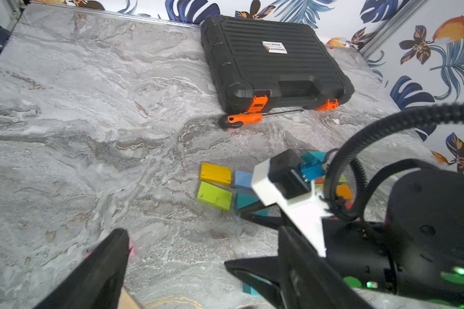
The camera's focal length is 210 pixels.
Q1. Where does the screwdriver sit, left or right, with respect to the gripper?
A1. Right

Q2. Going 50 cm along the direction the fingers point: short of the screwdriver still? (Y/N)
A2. N

